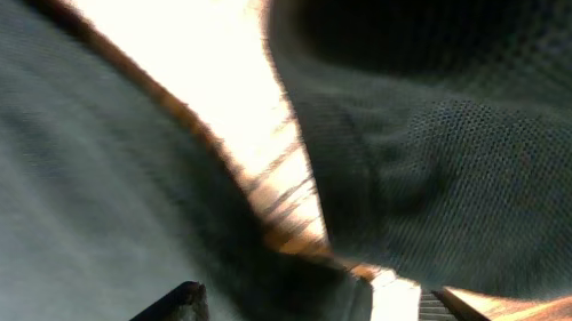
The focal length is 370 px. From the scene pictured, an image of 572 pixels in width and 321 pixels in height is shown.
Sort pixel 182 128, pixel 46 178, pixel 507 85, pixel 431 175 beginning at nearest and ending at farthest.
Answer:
pixel 507 85, pixel 431 175, pixel 182 128, pixel 46 178

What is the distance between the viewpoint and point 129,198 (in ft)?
0.381

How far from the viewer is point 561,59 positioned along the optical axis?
0.048m

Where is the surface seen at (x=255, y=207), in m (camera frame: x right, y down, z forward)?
(-0.009, 0.014, 0.110)

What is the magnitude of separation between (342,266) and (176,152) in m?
0.063

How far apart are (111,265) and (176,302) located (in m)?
0.079

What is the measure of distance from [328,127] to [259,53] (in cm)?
2.1

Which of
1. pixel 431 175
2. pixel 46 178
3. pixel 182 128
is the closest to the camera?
pixel 431 175

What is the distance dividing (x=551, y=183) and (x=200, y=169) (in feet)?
0.262

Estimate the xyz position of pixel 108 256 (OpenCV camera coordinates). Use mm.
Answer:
(-67, 36, 143)

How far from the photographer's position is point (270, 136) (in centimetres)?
9.1

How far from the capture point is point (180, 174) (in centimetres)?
10.2

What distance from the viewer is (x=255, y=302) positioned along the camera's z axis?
111mm

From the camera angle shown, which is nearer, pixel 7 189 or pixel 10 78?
pixel 10 78

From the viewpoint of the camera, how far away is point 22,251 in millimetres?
154

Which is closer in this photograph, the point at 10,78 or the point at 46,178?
the point at 10,78

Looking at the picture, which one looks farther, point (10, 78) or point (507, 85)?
point (10, 78)

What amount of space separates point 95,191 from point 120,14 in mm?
62

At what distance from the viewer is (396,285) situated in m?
0.123

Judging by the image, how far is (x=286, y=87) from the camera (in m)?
0.078

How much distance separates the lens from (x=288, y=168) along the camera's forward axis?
9.7 centimetres

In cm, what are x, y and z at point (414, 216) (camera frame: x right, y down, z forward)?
(2.7, 1.2, 7.6)
